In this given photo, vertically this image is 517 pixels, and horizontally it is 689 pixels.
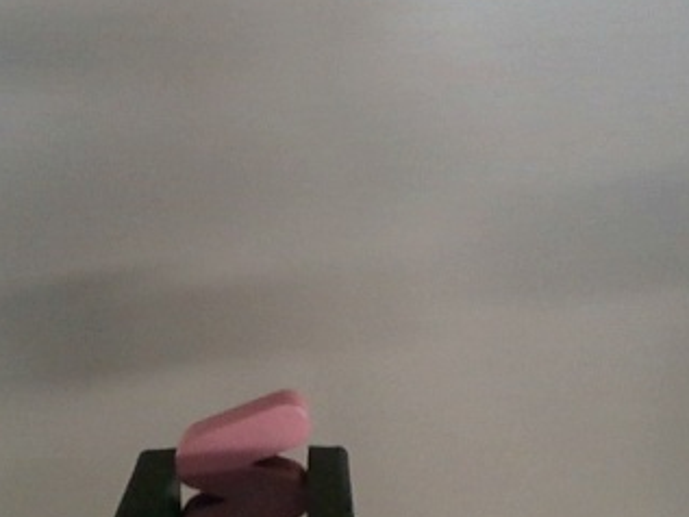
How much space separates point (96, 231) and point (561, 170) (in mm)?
147

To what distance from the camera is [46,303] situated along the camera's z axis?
0.272m

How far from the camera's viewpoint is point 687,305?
280 millimetres

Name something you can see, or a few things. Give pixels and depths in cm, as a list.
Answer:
- flat red-pink toy letter [244,468]: 14.9 cm

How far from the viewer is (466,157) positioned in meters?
0.260

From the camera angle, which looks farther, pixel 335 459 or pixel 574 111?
pixel 574 111

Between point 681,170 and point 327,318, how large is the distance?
0.120 m

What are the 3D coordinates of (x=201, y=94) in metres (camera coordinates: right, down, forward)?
(-0.044, -0.050, 0.249)

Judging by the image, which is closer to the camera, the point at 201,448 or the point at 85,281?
the point at 201,448

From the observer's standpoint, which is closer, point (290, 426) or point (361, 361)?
point (290, 426)

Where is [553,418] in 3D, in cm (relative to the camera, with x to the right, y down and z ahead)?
(7.0, 5.3, 29.4)

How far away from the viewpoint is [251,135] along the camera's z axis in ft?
0.836

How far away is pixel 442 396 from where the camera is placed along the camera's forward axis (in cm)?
29.0

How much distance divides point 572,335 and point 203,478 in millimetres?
166

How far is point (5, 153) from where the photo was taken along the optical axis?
253 millimetres

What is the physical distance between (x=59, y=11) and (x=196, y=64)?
0.141 feet

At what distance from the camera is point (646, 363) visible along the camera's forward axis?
0.287 m

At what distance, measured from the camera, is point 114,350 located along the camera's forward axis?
0.279m
